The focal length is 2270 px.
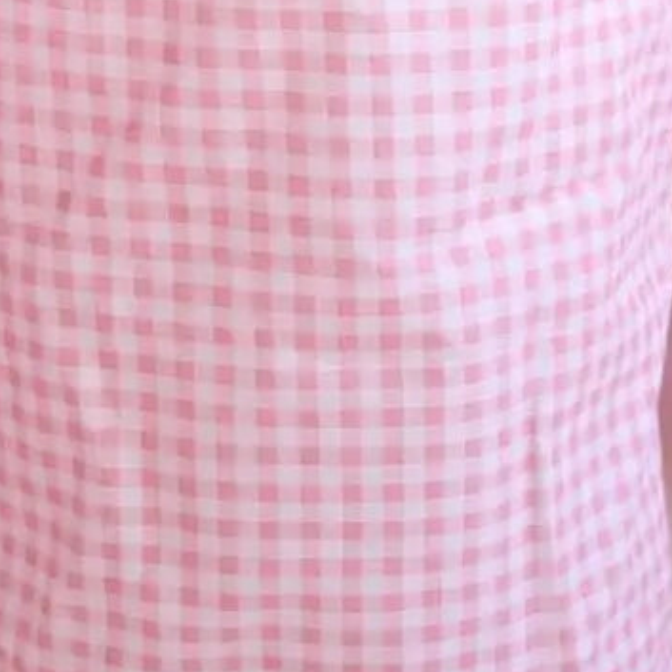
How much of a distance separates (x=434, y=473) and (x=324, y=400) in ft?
0.20

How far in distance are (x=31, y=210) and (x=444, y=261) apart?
0.60 ft

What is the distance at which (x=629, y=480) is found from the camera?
109cm

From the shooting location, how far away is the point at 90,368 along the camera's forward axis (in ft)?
3.27

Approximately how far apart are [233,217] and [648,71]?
216mm

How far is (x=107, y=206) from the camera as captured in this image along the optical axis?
97 cm

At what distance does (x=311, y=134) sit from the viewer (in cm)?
95

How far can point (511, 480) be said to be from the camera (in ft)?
3.36

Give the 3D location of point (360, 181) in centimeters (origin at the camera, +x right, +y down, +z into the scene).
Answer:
(1, -7, 96)

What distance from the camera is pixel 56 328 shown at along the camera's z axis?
1.00m

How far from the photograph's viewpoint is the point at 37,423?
1.02 meters

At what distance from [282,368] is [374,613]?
4.9 inches

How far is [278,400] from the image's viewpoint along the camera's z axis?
3.24ft

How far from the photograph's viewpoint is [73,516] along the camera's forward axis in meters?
1.02

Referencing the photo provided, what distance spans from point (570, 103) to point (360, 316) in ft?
0.44

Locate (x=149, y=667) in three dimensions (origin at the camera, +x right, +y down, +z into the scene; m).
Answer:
(-0.08, 0.15, 1.04)

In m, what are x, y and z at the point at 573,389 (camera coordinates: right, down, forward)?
(0.11, 0.02, 1.03)

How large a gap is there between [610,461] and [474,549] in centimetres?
9
